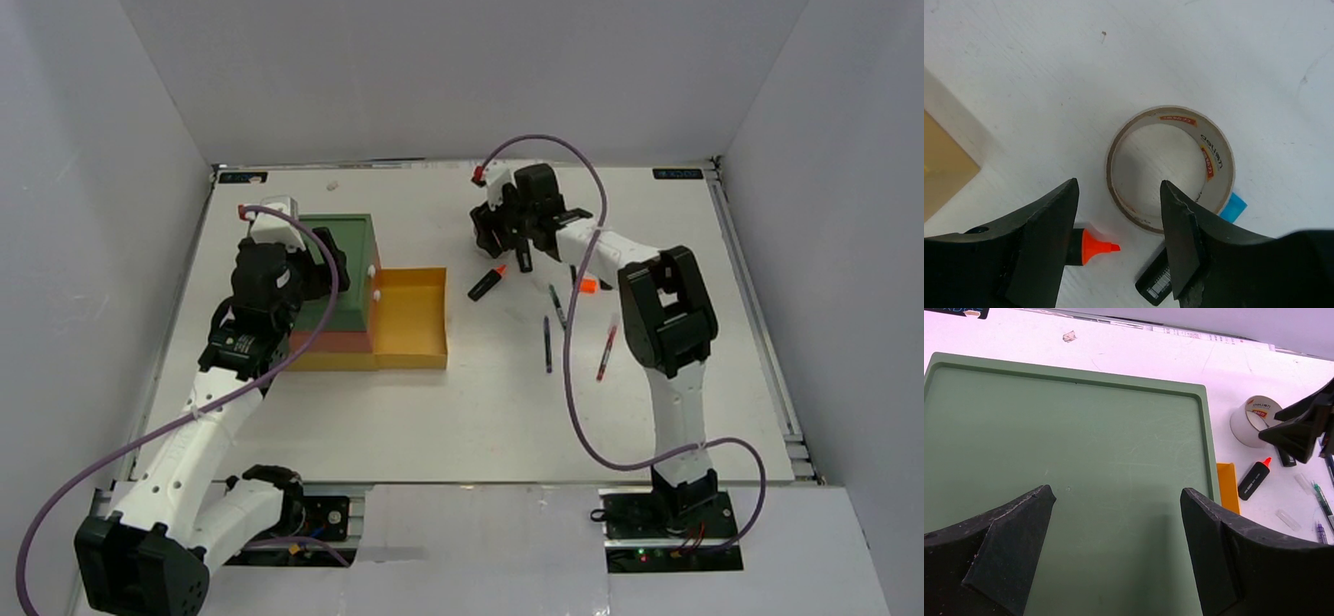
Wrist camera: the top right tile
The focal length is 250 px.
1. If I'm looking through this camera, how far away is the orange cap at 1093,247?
18.7 centimeters
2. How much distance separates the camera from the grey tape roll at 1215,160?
17.9 centimeters
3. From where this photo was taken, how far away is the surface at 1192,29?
20.8 centimeters
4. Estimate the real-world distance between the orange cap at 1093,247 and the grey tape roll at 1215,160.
11.0 centimeters
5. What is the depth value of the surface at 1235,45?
20.9 centimeters
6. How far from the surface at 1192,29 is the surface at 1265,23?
6.4 centimeters
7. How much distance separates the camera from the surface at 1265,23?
21.2 centimeters
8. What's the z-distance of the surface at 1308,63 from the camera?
21.2 centimeters
